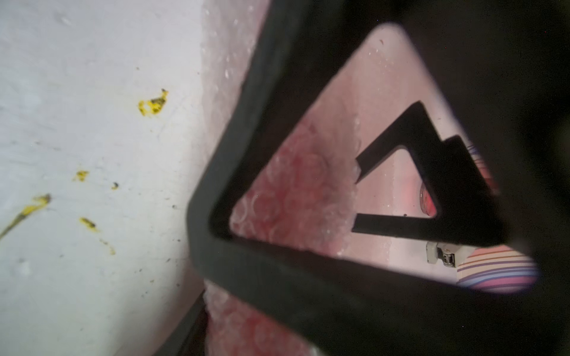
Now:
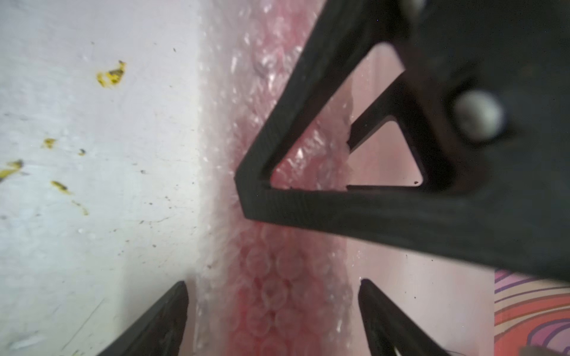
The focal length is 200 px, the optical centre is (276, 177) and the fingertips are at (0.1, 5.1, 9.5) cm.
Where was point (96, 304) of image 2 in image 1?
[114, 350]
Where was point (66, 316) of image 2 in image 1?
out of view
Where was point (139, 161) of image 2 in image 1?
[172, 196]
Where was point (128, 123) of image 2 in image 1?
[165, 155]
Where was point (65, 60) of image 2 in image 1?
[109, 86]
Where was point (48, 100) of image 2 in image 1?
[86, 128]
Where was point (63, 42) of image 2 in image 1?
[108, 66]
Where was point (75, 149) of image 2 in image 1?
[109, 182]
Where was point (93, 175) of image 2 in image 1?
[124, 210]
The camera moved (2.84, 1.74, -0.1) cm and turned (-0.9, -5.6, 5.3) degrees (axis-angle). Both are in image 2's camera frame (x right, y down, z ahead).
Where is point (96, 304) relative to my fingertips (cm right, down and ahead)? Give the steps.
Same point in image 1: (114, 350)
Lens distortion: small
Corrected for the turn = (114, 350) rotated by (0.9, 5.6, -5.3) degrees = (161, 346)
Parallax in x = 161 - 96 = 65 px
Pixels from centre = 161 - 276 = -115 px
Depth = (focal length * move right - pixels from centre * move ahead) / parallax = (200 * 2.84 - (-115) * (-0.1)) / 65 = (568 - 11.5) / 65 = 556.5 / 65 = 8.6 cm
Right of the camera ~ -7.8 cm
Down from the camera ~ 5.1 cm
Offset = (right, down, depth) - fingertips = (-7.8, 5.1, 8.6) - (0.1, 5.1, 9.5) = (-7.9, 0.0, -0.9) cm
If I closed now, would that point be between the fingertips? no
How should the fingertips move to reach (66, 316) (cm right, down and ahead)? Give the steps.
Same point in image 1: out of view, so can't triangulate
Depth ~ 8.2 cm
Right of the camera ~ -8.6 cm
Down from the camera ~ 5.4 cm
Offset = (right, down, depth) - fingertips = (-8.6, 5.4, 8.2) - (0.1, 5.1, 9.5) = (-8.7, 0.3, -1.3) cm
If I closed now, would that point be between the fingertips? no
